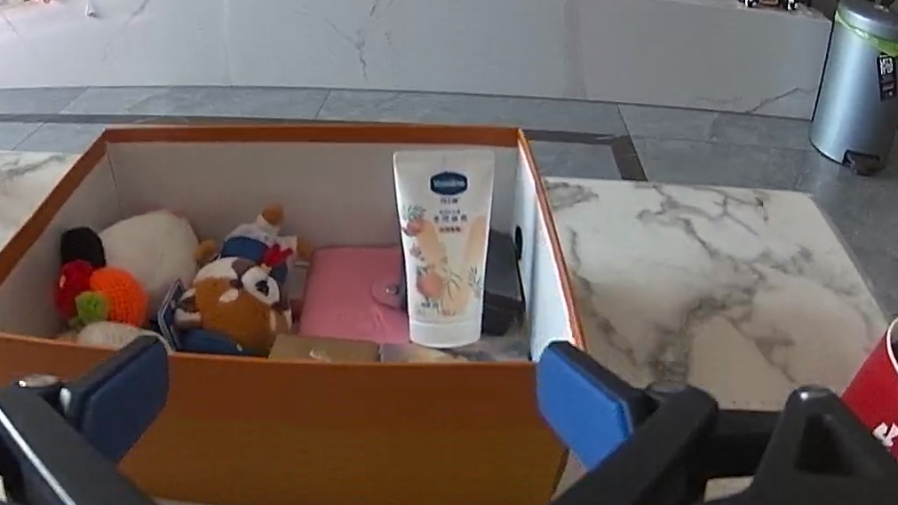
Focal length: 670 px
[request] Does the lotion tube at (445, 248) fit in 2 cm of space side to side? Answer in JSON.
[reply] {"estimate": false}
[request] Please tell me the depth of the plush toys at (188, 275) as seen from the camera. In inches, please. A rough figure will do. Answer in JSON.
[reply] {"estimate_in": 16}
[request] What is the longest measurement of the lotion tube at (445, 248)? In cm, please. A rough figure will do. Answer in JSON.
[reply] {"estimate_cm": 12}
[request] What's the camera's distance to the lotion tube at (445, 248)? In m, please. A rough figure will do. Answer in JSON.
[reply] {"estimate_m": 0.38}
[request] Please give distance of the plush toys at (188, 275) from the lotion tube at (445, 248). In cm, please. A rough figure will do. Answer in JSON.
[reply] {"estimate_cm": 16}
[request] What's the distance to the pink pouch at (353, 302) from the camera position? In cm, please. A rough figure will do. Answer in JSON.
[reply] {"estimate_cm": 43}
